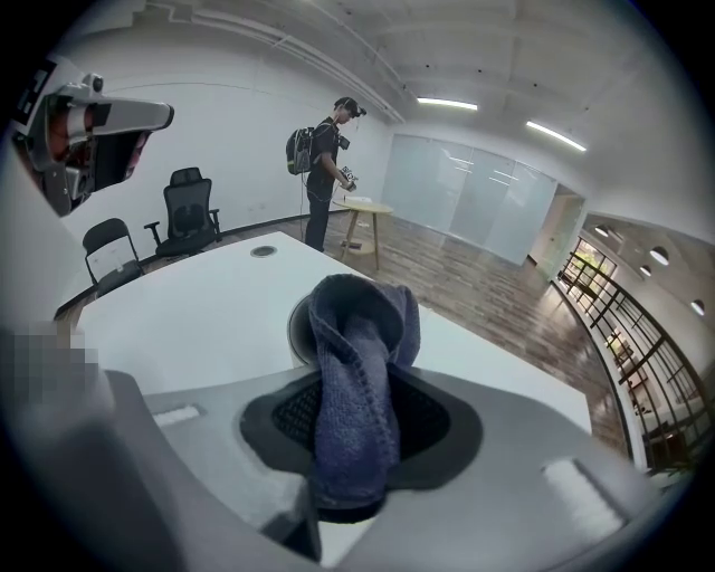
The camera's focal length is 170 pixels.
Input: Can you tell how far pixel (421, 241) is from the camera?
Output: Pixel (421, 241) sits about 295.3 cm away.
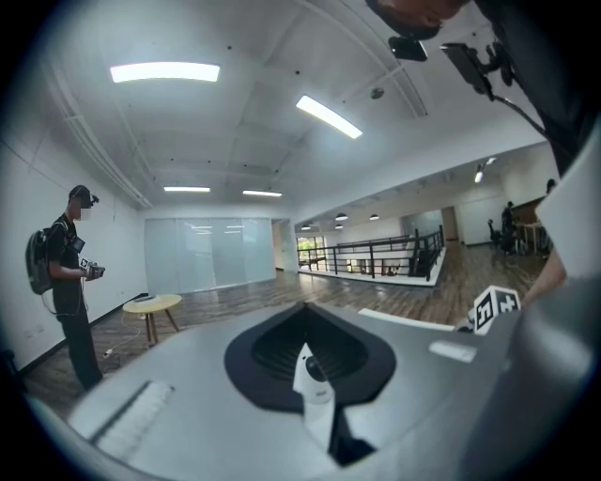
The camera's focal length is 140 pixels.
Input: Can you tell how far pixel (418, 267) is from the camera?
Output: Pixel (418, 267) sits about 282.4 cm away.
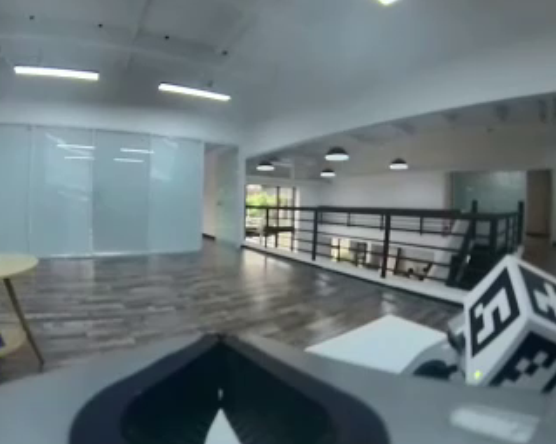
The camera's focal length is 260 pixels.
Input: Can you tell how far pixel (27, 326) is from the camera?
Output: Pixel (27, 326) sits about 99.9 cm away.
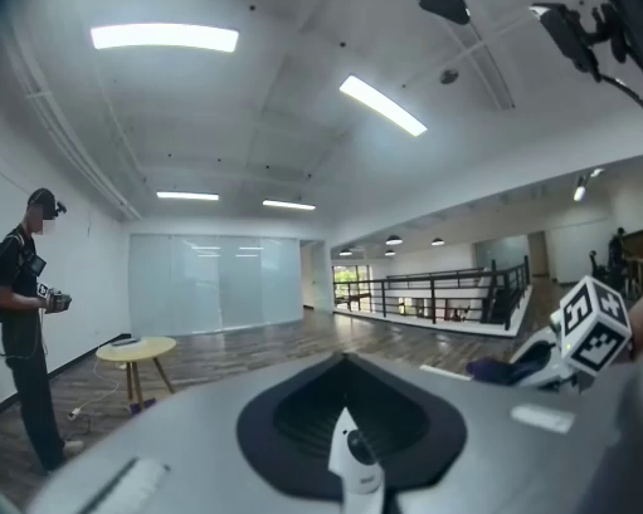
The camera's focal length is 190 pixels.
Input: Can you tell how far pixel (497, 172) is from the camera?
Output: Pixel (497, 172) sits about 189.9 cm away.
